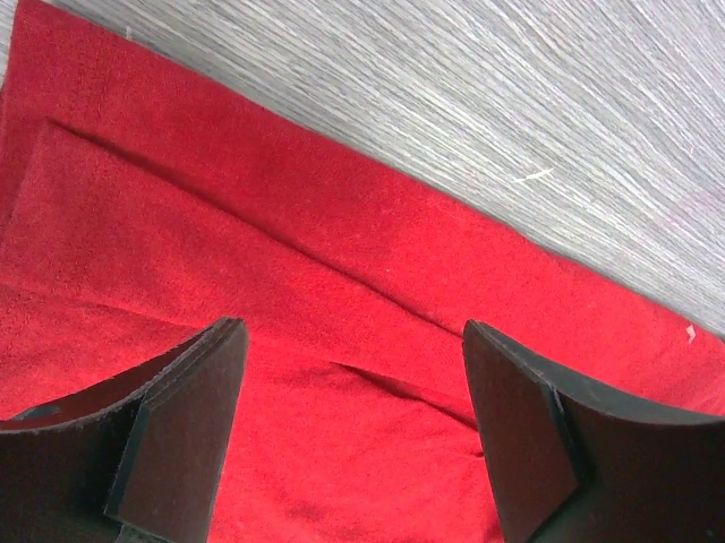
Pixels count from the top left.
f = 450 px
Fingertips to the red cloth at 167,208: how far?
Around 3.4in to the red cloth at 167,208.

